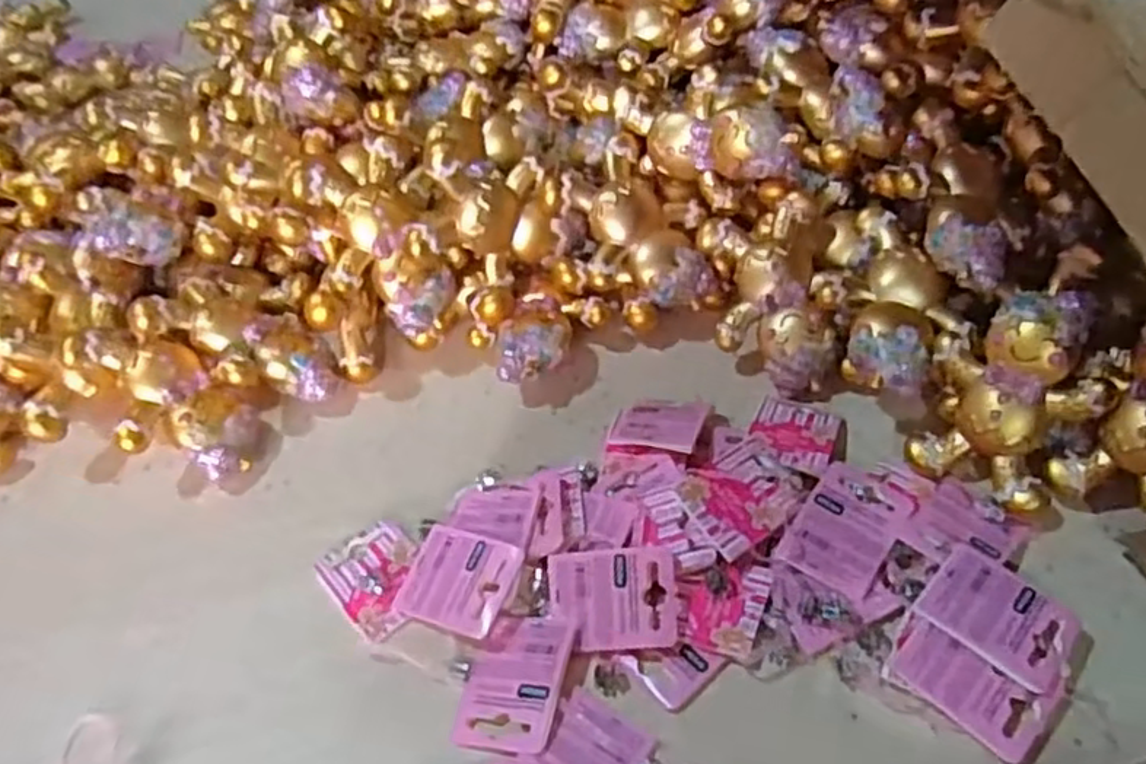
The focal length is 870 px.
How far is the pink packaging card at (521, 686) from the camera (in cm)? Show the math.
Opposite edges: (530, 617), (496, 752)
Actual size ≈ 6.2 cm
Size in the image = √((530 − 496)² + (752 − 617)²) = 139 px
Distance = focal length × actual size ÷ size in the image = 870 × 6.2 ÷ 139 = 38.8 cm
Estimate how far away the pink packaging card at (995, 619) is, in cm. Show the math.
Opposite edges: (929, 581), (1069, 676)
Actual size ≈ 7.6 cm
Size in the image = √((1069 − 929)² + (676 − 581)²) = 169 px
Distance = focal length × actual size ÷ size in the image = 870 × 7.6 ÷ 169 = 39.1 cm
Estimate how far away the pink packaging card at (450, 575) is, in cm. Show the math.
Opposite edges: (414, 557), (515, 592)
Actual size ≈ 5.3 cm
Size in the image = √((515 − 414)² + (592 − 557)²) = 107 px
Distance = focal length × actual size ÷ size in the image = 870 × 5.3 ÷ 107 = 43.1 cm
